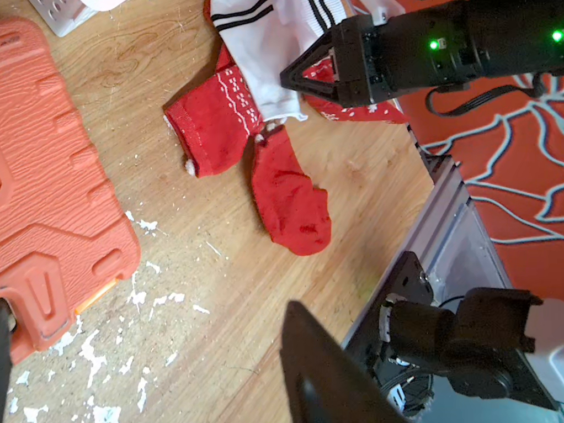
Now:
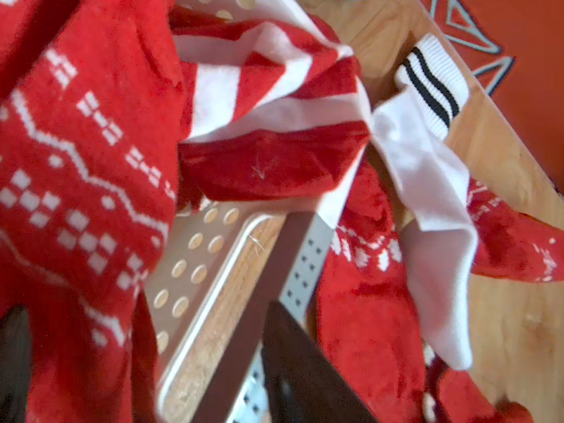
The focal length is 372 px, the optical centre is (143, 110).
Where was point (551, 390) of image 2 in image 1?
[352, 203]
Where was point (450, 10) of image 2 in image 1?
out of view
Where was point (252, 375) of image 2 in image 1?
out of view
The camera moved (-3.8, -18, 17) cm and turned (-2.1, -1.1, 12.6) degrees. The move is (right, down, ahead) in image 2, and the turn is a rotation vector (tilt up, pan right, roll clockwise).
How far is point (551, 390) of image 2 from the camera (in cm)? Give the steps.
Same point in image 1: (352, 203)
Lens distortion: small, but non-square pixels can throw off triangulation
Depth ~ 29.8 cm
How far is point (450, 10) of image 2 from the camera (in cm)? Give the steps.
Same point in image 1: out of view, so can't triangulate
Depth ~ 43.8 cm
